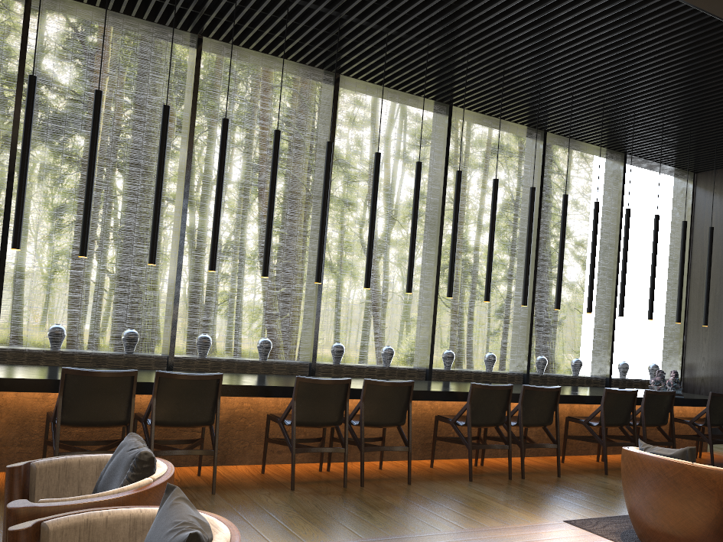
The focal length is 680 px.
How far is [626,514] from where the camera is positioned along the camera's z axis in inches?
192

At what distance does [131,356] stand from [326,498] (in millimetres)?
2697

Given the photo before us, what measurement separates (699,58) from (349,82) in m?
3.50

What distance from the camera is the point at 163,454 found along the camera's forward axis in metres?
4.52

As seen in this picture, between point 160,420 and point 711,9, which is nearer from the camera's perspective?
point 160,420

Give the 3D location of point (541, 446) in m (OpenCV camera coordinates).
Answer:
(1.64, 1.60, 6.09)

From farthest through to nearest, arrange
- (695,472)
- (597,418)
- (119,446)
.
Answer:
(597,418)
(695,472)
(119,446)

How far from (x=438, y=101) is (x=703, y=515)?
18.2 ft

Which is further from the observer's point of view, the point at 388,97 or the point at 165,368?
the point at 388,97

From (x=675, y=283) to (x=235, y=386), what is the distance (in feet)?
25.2

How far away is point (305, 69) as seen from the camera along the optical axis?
24.1 feet

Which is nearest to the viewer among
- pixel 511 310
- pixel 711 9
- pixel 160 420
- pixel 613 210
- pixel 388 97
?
pixel 160 420

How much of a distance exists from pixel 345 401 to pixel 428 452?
63.2 inches

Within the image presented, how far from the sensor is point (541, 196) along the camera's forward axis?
8771 mm

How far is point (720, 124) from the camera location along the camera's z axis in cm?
800

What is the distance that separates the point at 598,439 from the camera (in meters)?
6.47

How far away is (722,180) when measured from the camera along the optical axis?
9.81 metres

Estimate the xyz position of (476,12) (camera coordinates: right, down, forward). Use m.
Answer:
(0.97, -2.18, 5.83)

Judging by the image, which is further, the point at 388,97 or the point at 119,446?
the point at 388,97

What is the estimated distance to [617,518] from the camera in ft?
15.5

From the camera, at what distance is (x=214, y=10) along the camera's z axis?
6.21 meters

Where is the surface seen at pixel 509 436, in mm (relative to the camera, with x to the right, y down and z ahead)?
(1300, 1455, 5880)

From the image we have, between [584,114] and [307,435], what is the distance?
5.09 meters
